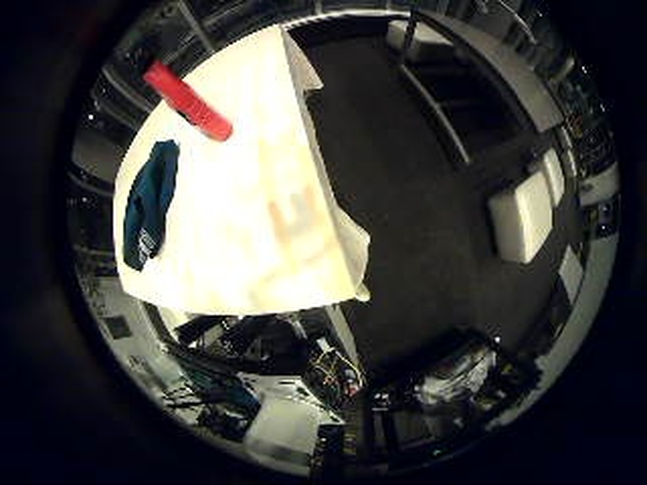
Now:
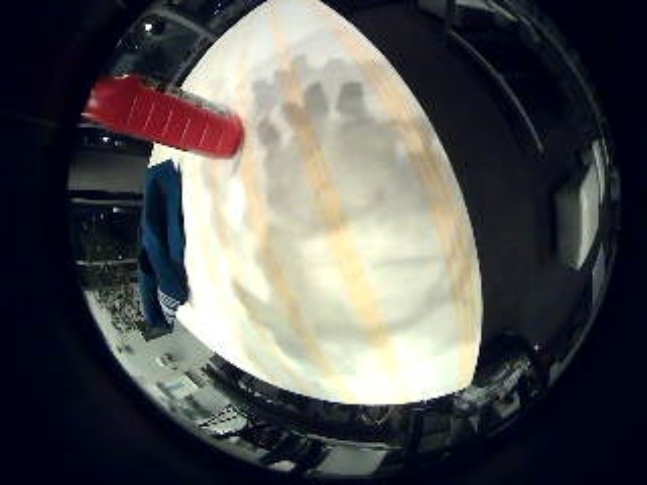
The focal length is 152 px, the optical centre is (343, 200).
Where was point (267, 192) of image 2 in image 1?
[239, 156]
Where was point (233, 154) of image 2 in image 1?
[223, 140]
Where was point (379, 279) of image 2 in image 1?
[276, 185]
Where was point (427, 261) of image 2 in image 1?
[293, 177]
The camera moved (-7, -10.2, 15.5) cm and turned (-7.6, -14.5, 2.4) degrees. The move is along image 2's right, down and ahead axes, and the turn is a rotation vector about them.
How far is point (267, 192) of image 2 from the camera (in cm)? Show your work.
In image 1: (239, 156)
Lens distortion: too large to triangulate
Depth by eye ≈ 11.4 cm
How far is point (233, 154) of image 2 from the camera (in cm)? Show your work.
In image 1: (223, 140)
Lens distortion: too large to triangulate
Depth by eye ≈ 12.6 cm
